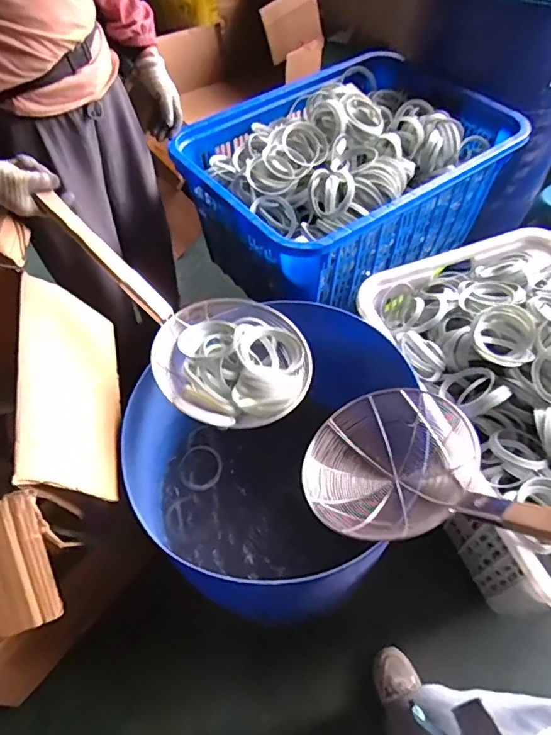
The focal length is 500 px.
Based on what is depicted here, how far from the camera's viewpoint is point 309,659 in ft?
4.481

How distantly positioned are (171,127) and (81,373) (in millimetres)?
610

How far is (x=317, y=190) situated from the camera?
1197 millimetres

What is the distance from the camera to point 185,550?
1.149 metres

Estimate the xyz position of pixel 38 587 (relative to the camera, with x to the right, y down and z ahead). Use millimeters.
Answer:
(-362, 335, 762)

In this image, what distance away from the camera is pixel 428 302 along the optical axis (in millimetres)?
1191

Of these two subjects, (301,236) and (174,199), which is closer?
(301,236)

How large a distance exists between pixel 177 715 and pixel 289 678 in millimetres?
302

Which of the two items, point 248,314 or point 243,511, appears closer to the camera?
point 248,314

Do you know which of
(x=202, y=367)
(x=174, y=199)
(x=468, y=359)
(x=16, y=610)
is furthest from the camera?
(x=174, y=199)

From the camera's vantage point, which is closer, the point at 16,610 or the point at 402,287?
the point at 16,610

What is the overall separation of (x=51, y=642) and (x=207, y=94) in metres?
2.000

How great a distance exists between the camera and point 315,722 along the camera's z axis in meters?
1.306

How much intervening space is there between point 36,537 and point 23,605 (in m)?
0.110

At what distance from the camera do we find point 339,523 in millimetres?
813

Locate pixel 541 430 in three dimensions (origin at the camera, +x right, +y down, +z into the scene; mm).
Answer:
(499, 118, 940)

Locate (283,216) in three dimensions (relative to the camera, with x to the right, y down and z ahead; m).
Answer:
(0.020, -0.363, 1.206)

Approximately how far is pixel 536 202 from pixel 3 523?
5.904ft

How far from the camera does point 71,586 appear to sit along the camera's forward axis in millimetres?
1266

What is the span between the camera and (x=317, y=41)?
177.2 cm

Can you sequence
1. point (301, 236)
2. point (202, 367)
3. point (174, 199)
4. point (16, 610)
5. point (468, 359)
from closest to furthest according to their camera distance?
point (16, 610), point (202, 367), point (468, 359), point (301, 236), point (174, 199)

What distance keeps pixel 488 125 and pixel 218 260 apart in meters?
0.798

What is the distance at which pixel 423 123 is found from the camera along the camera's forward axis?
126.5cm
